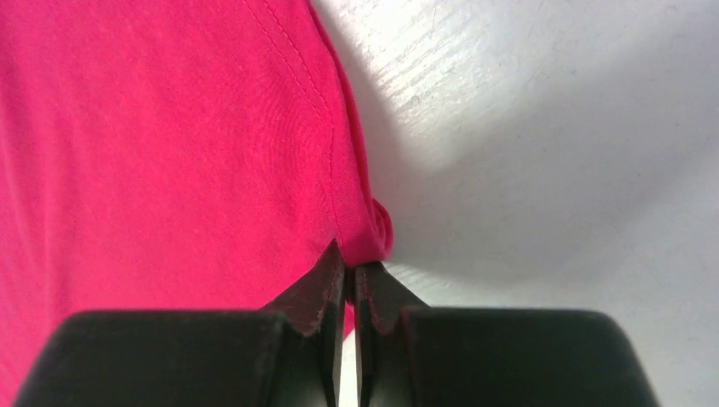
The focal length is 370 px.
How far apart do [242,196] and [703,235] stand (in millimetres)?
161

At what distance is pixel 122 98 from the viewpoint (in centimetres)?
16.3

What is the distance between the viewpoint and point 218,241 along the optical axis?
17.4 centimetres

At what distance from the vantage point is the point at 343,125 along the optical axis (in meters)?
0.13

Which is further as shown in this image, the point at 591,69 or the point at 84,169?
the point at 84,169

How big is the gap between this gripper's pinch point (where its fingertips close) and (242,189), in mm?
52

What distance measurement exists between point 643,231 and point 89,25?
224 millimetres

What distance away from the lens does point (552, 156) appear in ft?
0.38

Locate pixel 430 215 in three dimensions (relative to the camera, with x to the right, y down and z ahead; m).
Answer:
(0.027, 0.005, 0.135)

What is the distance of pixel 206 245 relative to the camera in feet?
0.58

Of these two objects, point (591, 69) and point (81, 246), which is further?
point (81, 246)

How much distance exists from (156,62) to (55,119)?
0.260 feet

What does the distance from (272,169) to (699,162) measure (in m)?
0.14

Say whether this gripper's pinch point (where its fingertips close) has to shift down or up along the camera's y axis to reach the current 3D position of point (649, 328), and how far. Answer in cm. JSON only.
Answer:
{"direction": "down", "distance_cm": 2.5}

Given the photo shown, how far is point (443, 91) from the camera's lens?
0.389ft

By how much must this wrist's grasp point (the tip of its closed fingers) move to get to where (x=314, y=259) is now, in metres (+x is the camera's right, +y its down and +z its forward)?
(-0.015, 0.005, 0.006)

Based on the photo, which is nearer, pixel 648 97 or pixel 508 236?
pixel 648 97

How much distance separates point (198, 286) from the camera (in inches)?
7.50

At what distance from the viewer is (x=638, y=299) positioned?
0.12 m

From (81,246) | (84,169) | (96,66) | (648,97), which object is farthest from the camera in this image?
(81,246)

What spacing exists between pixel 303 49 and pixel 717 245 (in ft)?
0.47

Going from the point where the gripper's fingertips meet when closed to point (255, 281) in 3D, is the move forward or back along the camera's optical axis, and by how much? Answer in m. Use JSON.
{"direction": "forward", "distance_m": 0.025}

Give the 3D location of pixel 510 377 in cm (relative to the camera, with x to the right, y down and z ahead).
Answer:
(1.3, 1.4, 3.0)

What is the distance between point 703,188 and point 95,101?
0.23m

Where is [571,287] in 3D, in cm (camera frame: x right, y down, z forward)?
(7.5, 2.9, 12.8)

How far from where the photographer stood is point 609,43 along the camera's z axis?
0.10 meters

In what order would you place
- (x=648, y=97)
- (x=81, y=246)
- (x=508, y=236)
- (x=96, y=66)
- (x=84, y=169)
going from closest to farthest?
(x=648, y=97), (x=508, y=236), (x=96, y=66), (x=84, y=169), (x=81, y=246)
